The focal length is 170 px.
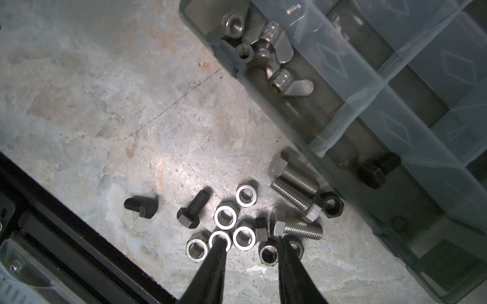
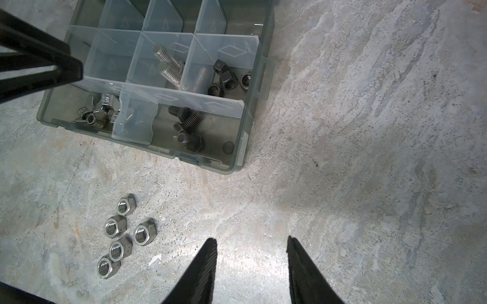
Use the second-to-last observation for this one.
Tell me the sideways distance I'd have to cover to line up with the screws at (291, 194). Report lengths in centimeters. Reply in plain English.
Roughly 4.2 cm to the right.
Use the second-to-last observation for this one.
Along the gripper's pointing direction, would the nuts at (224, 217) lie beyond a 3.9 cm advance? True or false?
true
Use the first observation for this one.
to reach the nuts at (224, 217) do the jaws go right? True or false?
false
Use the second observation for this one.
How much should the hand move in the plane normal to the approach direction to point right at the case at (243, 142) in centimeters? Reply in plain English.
Roughly 0.4 cm to the left and 1.3 cm up.
